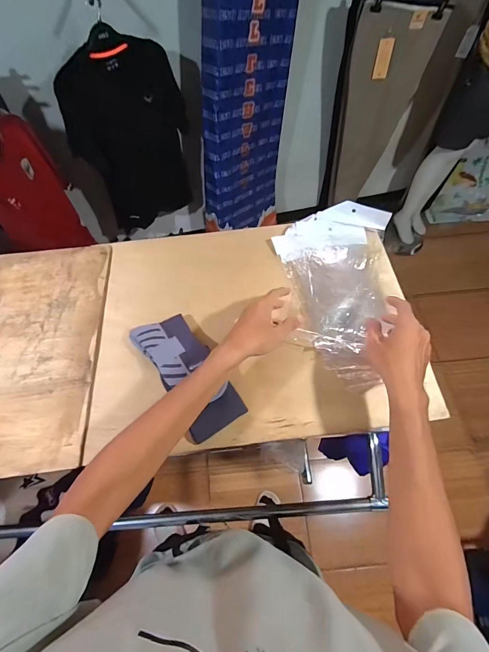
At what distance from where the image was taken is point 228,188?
145.4cm

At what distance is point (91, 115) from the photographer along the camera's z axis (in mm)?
1106

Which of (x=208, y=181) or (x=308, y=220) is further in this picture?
(x=208, y=181)

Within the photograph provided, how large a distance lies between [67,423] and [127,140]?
3.768 ft

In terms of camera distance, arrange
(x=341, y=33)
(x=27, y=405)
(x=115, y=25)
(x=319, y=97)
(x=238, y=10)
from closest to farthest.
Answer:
(x=27, y=405), (x=238, y=10), (x=115, y=25), (x=341, y=33), (x=319, y=97)

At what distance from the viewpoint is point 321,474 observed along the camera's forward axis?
1351 millimetres

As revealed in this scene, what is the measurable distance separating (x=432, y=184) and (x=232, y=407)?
1.594 meters

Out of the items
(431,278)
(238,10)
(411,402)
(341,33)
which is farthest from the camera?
(431,278)

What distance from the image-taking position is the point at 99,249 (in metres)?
0.651

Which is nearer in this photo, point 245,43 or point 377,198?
point 245,43

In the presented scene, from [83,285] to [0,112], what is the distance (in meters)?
0.866

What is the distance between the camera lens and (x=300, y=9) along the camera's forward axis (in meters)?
1.193

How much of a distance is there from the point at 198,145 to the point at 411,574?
1.672m

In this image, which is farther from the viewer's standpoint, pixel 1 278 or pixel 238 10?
pixel 238 10

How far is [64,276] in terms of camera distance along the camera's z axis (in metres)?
0.619

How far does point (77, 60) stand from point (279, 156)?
3.039 ft

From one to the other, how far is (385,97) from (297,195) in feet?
2.030

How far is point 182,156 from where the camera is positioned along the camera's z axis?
152.5 cm

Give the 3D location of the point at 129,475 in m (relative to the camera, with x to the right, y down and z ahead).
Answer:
(-0.134, 0.174, 0.375)

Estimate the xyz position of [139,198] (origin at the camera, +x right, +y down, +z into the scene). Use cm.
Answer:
(-47.7, -57.9, 146.0)

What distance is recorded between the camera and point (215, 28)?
1038 mm

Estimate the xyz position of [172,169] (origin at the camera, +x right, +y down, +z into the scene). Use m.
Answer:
(-0.341, -0.745, 1.527)

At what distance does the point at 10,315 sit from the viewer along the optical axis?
0.588 metres
